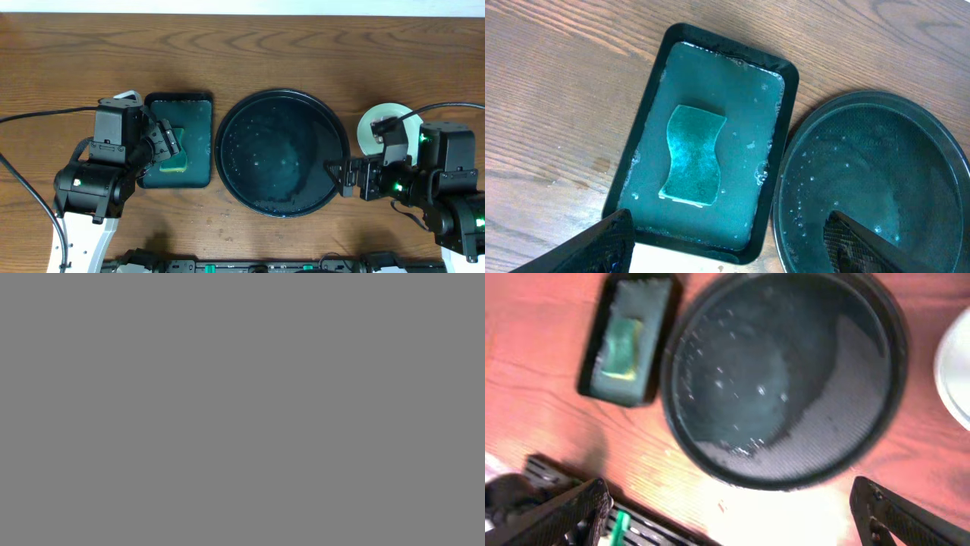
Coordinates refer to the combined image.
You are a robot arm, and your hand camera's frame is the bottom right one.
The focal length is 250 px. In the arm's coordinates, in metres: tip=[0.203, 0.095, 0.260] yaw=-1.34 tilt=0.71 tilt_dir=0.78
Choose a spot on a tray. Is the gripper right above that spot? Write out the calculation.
Tray: pixel (780, 379)
Where the gripper would land: (805, 463)
Gap right in the image ≈ -0.032 m
Gap up in the image ≈ 0.119 m
Image right, in the arm's axes = (cos(yaw), sin(yaw)) = (cos(-1.34), sin(-1.34)) = (0.229, -0.973)
Image up, in the arm's axes = (-sin(yaw), cos(yaw)) = (0.973, 0.229)
Move = gap right × image right + gap up × image up = -0.032 × (0.229, -0.973) + 0.119 × (0.973, 0.229) = (0.108, 0.058) m
Target = tip + move = (0.203, 0.095) + (0.108, 0.058) = (0.311, 0.153) m
Distance to move = √(0.108² + 0.058²) = 0.123 m
Lined up (within 0.02 m)? 0.123 ≥ 0.02, so no
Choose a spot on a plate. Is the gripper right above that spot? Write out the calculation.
Plate: pixel (957, 363)
Where the gripper would land: (805, 463)
Gap right in the image ≈ 0.169 m
Gap up in the image ≈ 0.115 m
Image right, in the arm's axes = (cos(yaw), sin(yaw)) = (cos(-1.34), sin(-1.34)) = (0.229, -0.973)
Image up, in the arm's axes = (-sin(yaw), cos(yaw)) = (0.973, 0.229)
Move = gap right × image right + gap up × image up = 0.169 × (0.229, -0.973) + 0.115 × (0.973, 0.229) = (0.151, -0.138) m
Target = tip + move = (0.203, 0.095) + (0.151, -0.138) = (0.354, -0.043) m
Distance to move = √(0.151² + (-0.138)²) = 0.205 m
Lined up (within 0.02 m)? 0.205 ≥ 0.02, so no
